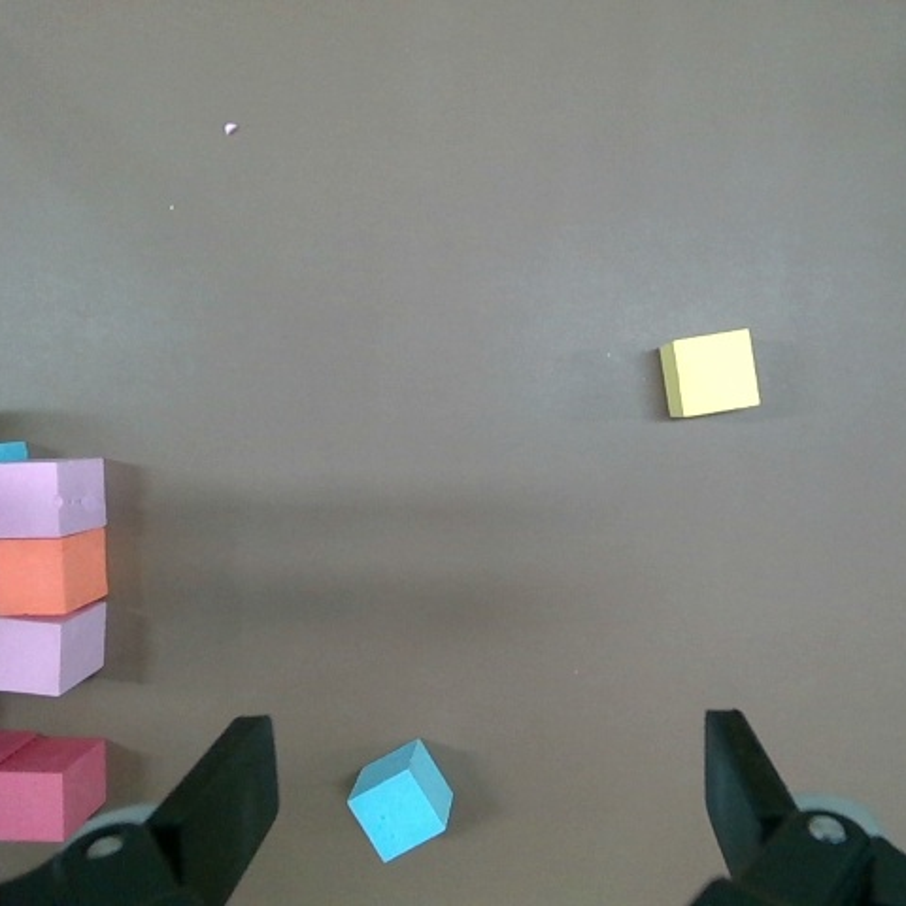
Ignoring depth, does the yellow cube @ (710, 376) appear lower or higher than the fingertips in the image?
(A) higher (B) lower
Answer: A
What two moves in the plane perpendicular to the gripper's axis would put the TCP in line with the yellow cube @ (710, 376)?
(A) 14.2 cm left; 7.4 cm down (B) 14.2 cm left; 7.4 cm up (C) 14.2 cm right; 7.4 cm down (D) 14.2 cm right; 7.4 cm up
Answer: D
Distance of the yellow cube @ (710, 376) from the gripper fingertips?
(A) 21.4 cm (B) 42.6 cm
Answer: B
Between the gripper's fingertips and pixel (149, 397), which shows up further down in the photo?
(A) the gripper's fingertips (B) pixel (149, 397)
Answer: A
